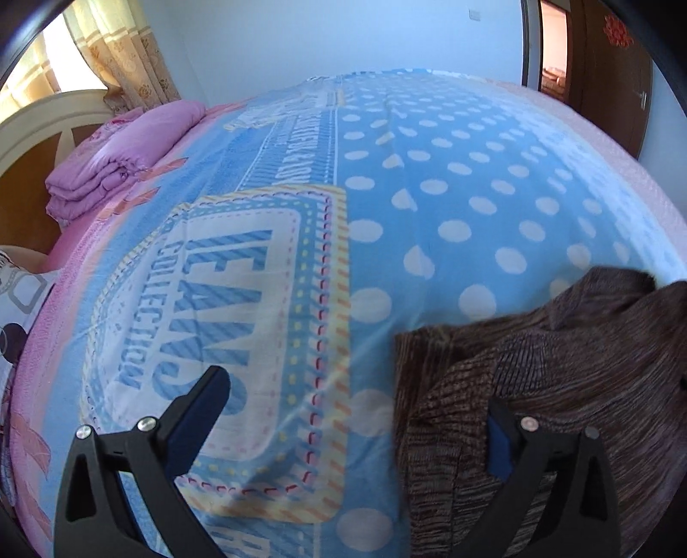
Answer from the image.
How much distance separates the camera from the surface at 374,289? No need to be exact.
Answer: 19 cm
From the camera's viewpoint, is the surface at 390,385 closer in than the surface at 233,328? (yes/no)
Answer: yes
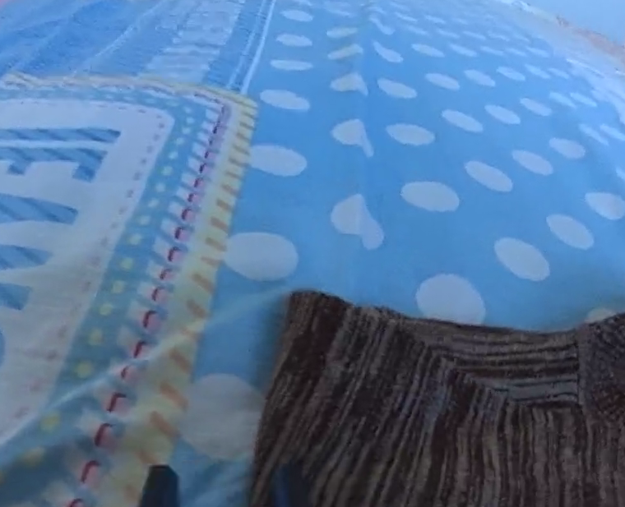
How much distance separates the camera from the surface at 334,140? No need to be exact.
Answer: 28 cm
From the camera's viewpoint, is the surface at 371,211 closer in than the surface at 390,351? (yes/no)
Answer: no
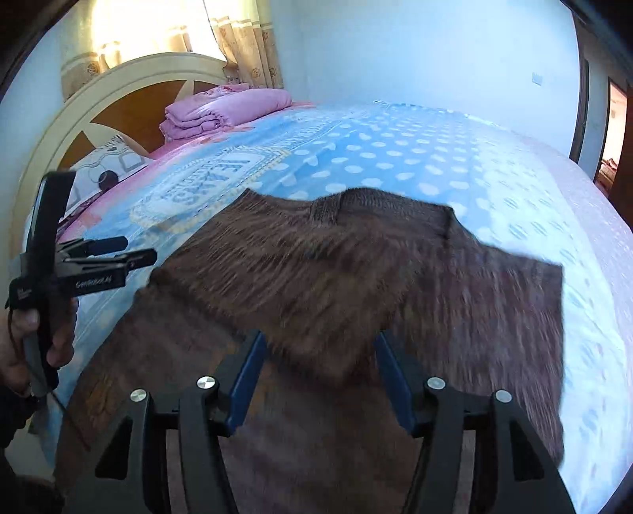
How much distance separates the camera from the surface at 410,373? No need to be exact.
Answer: 8 cm
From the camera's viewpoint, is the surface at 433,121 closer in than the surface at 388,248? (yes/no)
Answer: no
